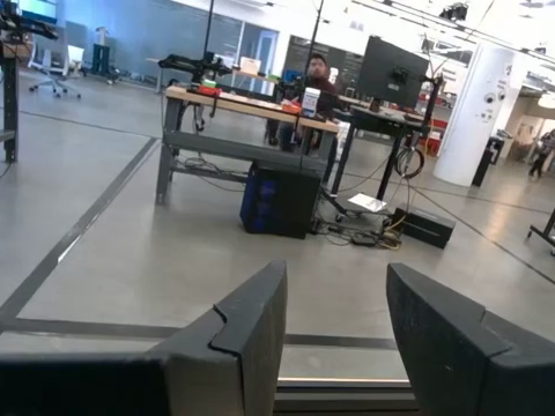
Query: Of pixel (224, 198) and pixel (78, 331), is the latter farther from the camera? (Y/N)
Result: N
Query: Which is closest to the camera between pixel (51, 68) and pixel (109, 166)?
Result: pixel (109, 166)
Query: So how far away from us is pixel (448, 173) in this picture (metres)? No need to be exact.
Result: 4.1 m
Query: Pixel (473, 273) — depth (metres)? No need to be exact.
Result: 2.2 m
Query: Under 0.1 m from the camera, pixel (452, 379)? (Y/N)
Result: Y
